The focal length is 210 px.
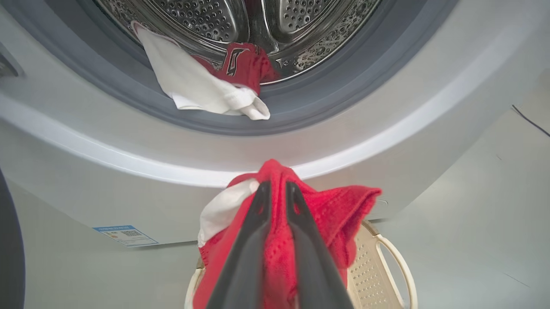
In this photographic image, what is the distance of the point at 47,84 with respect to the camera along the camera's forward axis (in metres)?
0.154

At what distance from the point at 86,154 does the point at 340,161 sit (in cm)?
24.3

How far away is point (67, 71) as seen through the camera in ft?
0.493

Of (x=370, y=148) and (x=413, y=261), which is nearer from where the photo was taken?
(x=370, y=148)

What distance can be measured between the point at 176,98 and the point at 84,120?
85mm

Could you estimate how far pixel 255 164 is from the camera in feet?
0.735

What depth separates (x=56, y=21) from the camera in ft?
0.412

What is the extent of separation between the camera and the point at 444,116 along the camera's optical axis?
17.4cm

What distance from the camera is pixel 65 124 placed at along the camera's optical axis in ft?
0.594

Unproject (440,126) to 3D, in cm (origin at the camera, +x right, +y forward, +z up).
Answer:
(14.6, 18.4, 2.0)

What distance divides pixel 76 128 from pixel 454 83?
0.326 m

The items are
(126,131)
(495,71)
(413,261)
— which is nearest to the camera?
(495,71)

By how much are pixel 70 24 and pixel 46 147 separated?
0.370 feet

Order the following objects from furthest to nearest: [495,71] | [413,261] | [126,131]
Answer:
[413,261] → [126,131] → [495,71]

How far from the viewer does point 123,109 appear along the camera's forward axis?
0.607 ft

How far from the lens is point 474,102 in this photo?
162 mm

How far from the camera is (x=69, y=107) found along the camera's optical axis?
0.563 feet

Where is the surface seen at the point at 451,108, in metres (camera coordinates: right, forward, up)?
(0.144, 0.168, 0.033)

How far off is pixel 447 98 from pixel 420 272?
1.428ft

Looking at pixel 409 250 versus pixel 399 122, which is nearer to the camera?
pixel 399 122

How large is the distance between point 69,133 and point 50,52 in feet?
0.254

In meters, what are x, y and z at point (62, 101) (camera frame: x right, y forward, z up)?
(-0.176, 0.166, 0.040)
